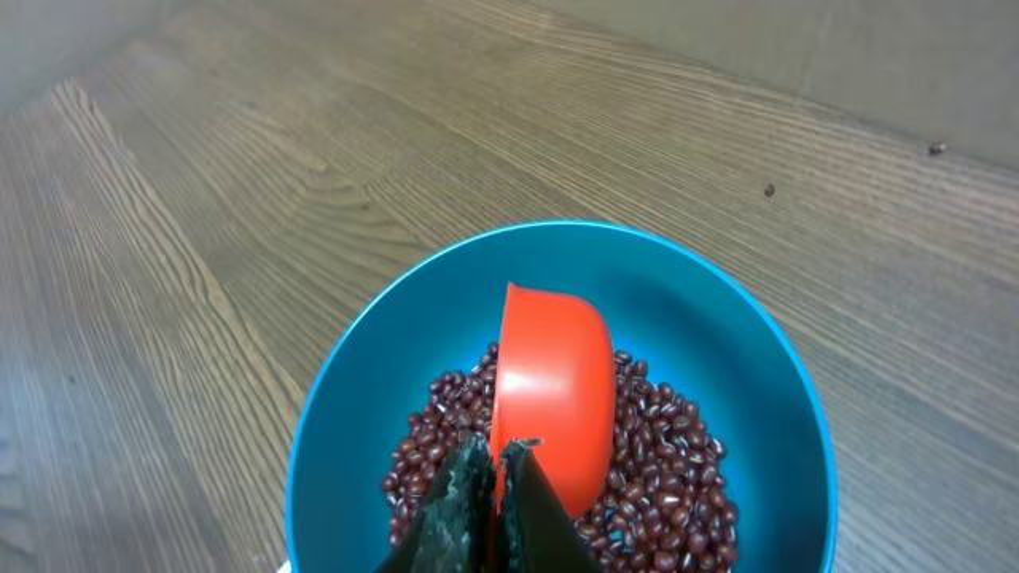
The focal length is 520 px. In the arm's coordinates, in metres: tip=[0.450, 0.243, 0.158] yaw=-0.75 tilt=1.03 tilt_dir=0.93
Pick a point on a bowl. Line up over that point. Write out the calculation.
Bowl: at (685, 317)
Where the gripper would land: (575, 566)
Offset right in the image ~ 0.054 m
Offset up in the image ~ 0.076 m
Image right, in the arm's axes = (cos(yaw), sin(yaw)) = (cos(-0.75), sin(-0.75)) = (0.732, -0.682)
Image up, in the arm's axes = (-sin(yaw), cos(yaw)) = (0.682, 0.732)
Move = offset right * image right + offset up * image up = 0.054 * (0.732, -0.682) + 0.076 * (0.682, 0.732) = (0.091, 0.019) m
Goal = tip + move = (0.450, 0.243) + (0.091, 0.019) = (0.541, 0.262) m
Length of the move = sqrt(0.091**2 + 0.019**2) = 0.093 m
Lined up before the move (within 0.02 m)? 0.093 >= 0.02, so no
